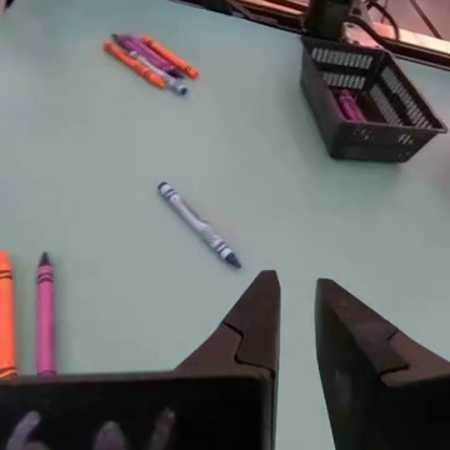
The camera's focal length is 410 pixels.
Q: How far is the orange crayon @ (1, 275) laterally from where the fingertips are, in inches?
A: Estimate: 6.2 inches left.
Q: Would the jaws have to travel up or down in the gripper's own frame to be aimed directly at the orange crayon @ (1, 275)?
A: Move down.
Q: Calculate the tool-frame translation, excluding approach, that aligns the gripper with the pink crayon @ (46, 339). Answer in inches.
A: It's 4.9 inches left and 2.9 inches down in the gripper's frame.
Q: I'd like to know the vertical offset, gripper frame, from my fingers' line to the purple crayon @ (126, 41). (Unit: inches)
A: Estimate: 3.5 inches up.
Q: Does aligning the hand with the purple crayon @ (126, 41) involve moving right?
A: No
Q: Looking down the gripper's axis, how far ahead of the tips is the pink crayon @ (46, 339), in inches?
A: 3.1 inches.
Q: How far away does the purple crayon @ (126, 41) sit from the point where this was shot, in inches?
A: Its depth is about 16.5 inches.
